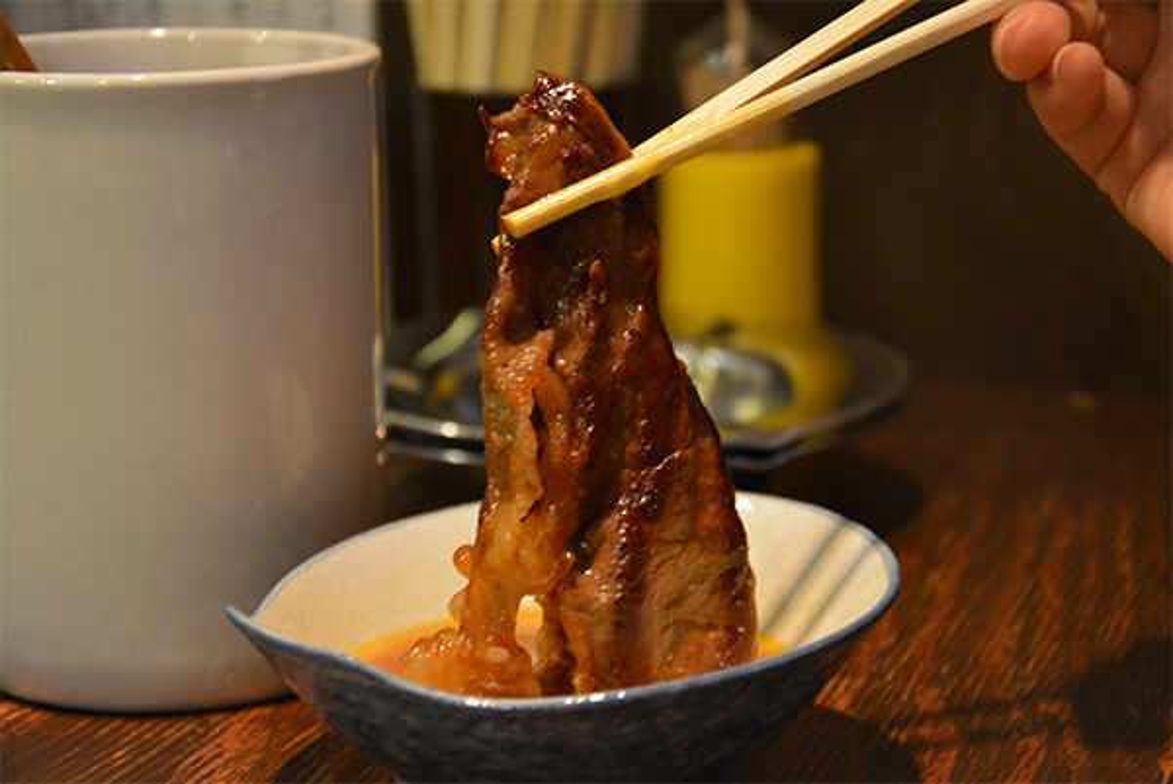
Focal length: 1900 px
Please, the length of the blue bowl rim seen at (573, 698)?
12.8 cm
